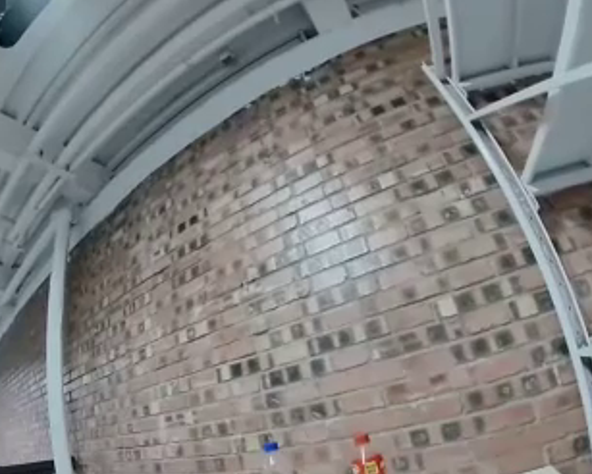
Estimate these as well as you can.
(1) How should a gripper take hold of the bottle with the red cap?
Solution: Gently, from the sides, keeping it upright.
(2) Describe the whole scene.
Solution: The view is tilted and mostly shows a brick wall in mixed reddish, tan and dark tones, with light glaring off its middle. Pale painted beams and pipes run across the ceiling and down the sides. The tops of two bottles peek in at the bottom edge.
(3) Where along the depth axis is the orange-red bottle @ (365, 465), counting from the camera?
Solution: 410 mm
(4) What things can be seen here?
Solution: A brick wall, pale metal beams and pipes, a clear bottle with a blue cap, and a red bottle with a red cap.
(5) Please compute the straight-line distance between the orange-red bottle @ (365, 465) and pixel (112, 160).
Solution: 2602 mm
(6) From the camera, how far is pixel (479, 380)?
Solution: 561 mm
